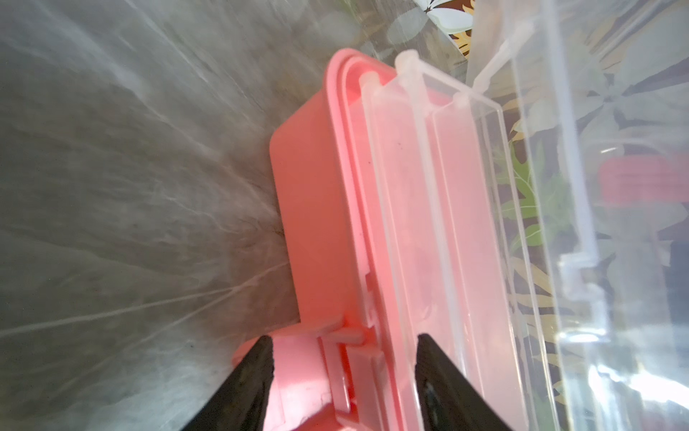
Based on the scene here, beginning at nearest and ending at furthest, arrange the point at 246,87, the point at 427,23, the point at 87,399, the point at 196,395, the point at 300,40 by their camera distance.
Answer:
the point at 87,399
the point at 196,395
the point at 246,87
the point at 300,40
the point at 427,23

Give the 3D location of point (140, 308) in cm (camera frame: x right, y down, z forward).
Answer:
(-8.6, 3.8, 10.2)

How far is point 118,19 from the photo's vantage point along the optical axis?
10.8 cm

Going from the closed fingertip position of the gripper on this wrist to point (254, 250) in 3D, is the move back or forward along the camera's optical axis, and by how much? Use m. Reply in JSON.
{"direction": "forward", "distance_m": 0.044}

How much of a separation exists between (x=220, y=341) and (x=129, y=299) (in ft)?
0.143

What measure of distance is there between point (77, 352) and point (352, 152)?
125 mm

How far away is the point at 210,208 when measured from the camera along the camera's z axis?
0.125 metres

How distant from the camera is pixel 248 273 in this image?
5.30 inches

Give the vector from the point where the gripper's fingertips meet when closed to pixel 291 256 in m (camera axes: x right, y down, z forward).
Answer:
(-0.031, -0.026, 0.054)

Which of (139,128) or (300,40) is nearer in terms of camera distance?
(139,128)

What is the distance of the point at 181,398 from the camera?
0.353 feet

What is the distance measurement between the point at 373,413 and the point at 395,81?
130mm

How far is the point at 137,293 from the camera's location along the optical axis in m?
0.102

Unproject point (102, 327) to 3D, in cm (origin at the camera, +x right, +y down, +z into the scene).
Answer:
(-9.3, 4.1, 9.4)

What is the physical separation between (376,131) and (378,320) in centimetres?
7.4

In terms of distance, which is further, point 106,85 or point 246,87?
point 246,87

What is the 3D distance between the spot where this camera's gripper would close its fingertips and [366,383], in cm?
1.6

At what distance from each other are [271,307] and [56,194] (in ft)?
0.331

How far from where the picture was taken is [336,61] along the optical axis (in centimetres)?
10.5

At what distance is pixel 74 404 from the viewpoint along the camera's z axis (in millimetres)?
87

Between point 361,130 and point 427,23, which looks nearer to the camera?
point 361,130

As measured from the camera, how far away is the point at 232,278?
128mm

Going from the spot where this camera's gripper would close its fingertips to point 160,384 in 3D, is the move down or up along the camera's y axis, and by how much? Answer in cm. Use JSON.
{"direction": "down", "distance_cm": 1.8}

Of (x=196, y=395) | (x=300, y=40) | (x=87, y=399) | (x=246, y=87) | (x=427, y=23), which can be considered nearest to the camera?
(x=87, y=399)

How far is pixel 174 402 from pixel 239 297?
0.047m

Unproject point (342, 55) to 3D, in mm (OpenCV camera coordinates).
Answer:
(0, -65, 107)

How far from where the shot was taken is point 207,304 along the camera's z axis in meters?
0.119
